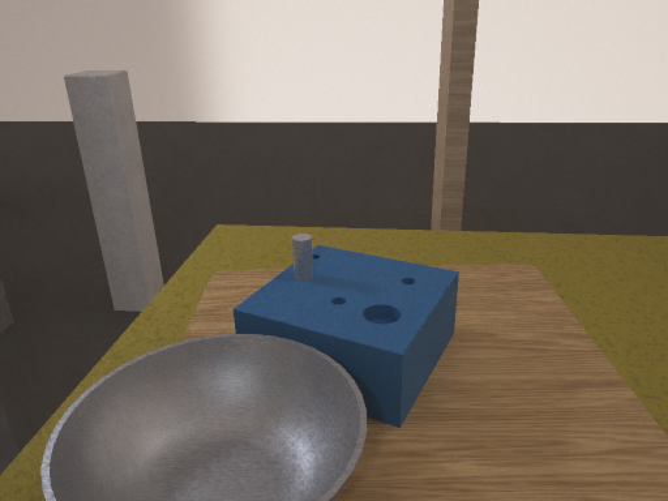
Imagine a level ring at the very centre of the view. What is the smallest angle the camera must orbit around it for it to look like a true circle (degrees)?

66°

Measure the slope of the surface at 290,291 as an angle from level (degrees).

0°

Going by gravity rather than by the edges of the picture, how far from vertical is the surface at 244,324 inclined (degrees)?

0°

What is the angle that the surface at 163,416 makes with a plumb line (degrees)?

46°

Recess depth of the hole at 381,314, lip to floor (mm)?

10 millimeters

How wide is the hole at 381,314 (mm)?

22 millimeters

